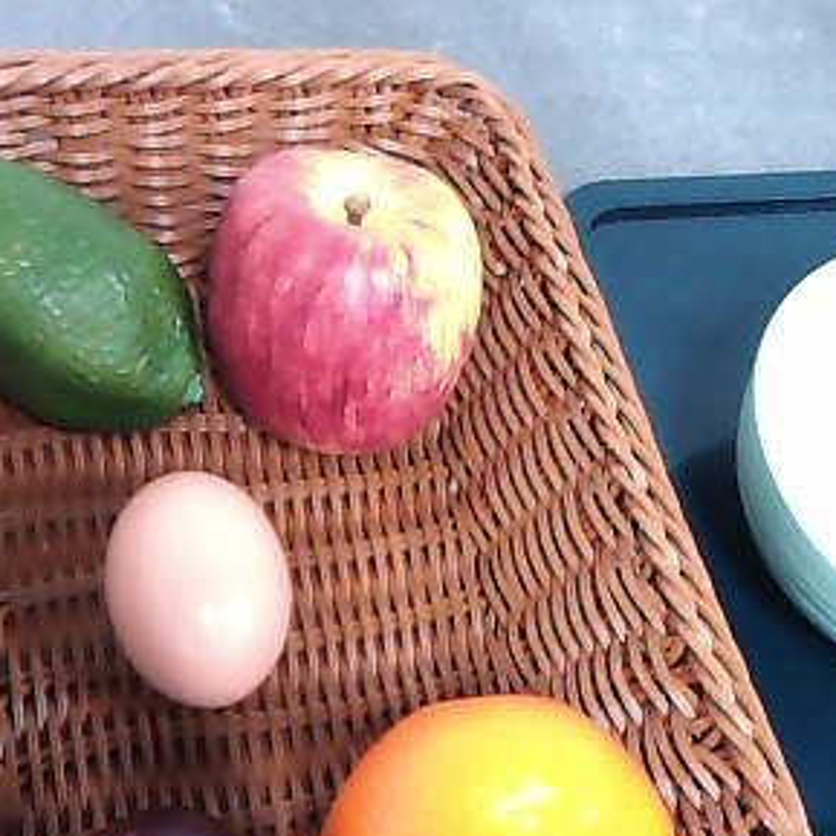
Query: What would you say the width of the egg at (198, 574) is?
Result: 4.3 cm
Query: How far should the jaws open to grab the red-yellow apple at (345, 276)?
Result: 6.6 cm
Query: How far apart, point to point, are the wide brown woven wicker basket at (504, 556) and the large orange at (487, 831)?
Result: 10.8 cm
